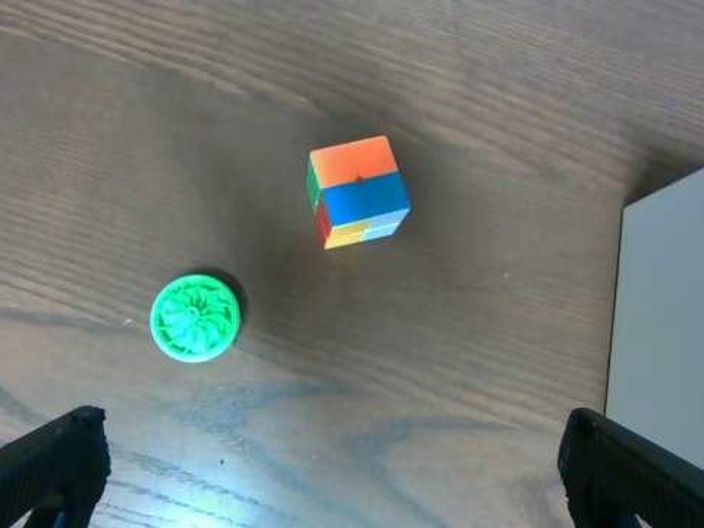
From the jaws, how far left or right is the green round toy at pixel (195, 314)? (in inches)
3.0 inches to the left.
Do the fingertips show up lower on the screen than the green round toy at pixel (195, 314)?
Yes.
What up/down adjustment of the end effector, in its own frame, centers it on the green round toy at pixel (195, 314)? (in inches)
3.0 inches down.
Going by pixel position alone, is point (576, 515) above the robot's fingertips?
No.
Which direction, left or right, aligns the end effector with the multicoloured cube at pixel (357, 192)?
Right.
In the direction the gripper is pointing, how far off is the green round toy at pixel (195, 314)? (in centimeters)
16.6 centimeters.
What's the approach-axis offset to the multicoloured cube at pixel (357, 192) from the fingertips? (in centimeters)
19.9 centimeters.
